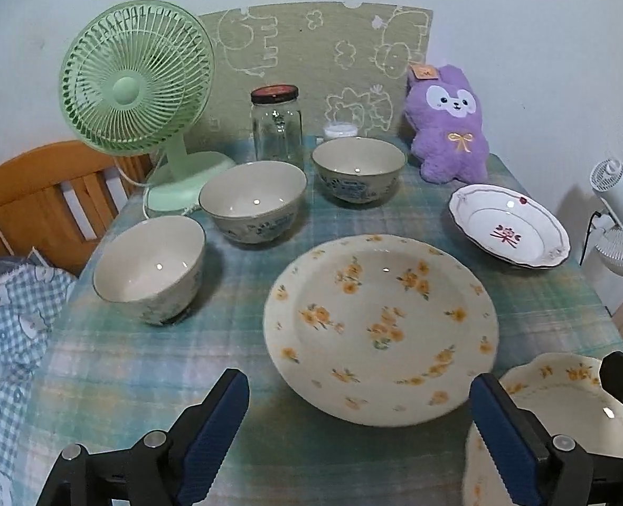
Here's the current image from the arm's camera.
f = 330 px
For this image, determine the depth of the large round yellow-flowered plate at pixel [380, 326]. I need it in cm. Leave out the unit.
29
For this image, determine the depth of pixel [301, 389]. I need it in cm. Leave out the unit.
22
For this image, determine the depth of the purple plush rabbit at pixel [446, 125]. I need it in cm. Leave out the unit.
45
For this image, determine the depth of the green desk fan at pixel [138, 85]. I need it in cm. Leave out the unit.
30
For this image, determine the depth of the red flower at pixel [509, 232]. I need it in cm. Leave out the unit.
38
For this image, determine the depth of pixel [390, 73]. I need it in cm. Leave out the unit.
51
